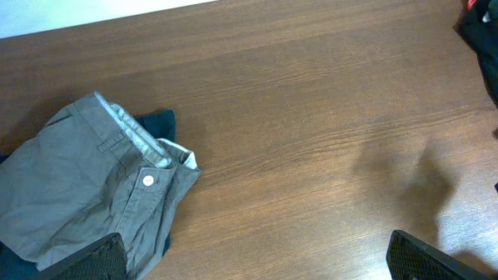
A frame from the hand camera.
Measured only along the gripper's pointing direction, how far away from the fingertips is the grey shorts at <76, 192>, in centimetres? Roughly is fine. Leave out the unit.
27
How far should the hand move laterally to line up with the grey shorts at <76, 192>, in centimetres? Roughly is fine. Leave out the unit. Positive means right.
-28
